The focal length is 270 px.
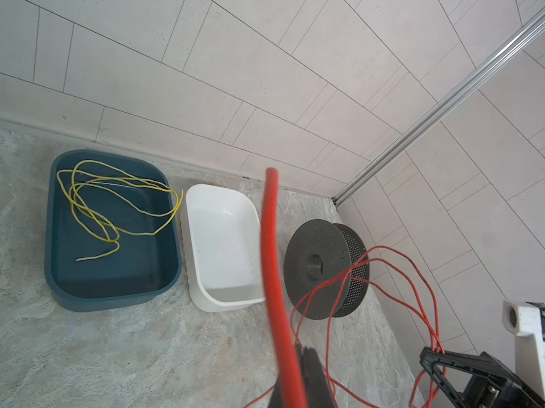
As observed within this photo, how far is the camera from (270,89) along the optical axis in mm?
605

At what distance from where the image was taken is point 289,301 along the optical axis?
2.022ft

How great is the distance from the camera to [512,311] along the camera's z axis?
0.903 ft

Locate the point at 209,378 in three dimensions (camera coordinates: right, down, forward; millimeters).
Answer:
(-98, 261, 436)

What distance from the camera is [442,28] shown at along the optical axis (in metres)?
0.594

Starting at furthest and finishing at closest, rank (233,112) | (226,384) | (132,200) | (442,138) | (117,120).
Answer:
(442,138), (233,112), (117,120), (132,200), (226,384)

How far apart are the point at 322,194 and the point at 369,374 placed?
22.81 inches

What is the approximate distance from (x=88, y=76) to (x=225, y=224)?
352 millimetres

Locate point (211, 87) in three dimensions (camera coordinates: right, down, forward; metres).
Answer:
(-0.123, -0.223, 0.566)

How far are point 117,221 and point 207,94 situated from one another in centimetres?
28.9

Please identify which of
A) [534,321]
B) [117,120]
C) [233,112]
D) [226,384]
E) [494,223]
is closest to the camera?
[534,321]

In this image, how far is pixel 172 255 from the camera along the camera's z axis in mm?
463

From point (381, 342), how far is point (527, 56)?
2.708 ft

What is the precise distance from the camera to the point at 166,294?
0.473 meters

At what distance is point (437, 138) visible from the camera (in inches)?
31.74

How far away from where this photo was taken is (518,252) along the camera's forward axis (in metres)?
0.629

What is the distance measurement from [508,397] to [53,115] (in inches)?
30.08

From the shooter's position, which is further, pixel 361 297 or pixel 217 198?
pixel 217 198

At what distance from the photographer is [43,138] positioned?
50.8 centimetres

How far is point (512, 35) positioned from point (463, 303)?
69.6 cm

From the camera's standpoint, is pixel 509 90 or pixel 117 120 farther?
pixel 509 90

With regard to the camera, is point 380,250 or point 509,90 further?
point 380,250

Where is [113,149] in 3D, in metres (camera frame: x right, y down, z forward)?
(-0.333, -0.108, 0.603)
